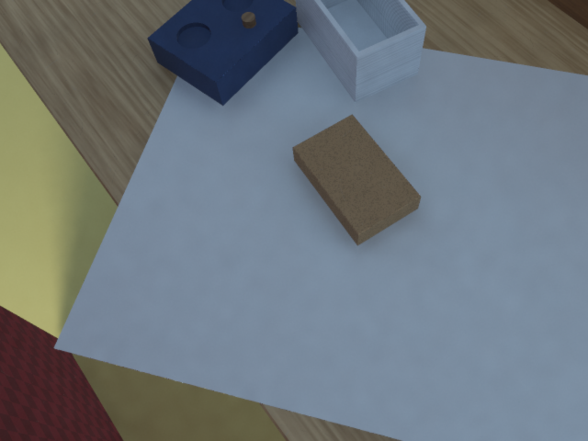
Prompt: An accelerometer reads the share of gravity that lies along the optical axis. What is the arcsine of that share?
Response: 64°

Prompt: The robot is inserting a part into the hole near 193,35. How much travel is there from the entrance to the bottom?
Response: 0.6cm

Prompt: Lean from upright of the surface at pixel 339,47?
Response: 0°

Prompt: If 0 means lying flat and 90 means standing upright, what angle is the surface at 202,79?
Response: 89°

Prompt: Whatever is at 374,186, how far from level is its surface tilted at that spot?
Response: 0°

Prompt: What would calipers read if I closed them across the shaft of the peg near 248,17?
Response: 1.4cm

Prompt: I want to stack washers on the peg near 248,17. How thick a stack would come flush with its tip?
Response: 0.9cm

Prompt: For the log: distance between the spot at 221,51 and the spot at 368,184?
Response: 21.1cm

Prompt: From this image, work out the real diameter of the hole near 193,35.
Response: 3.7cm

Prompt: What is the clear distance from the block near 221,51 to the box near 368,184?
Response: 10.4cm

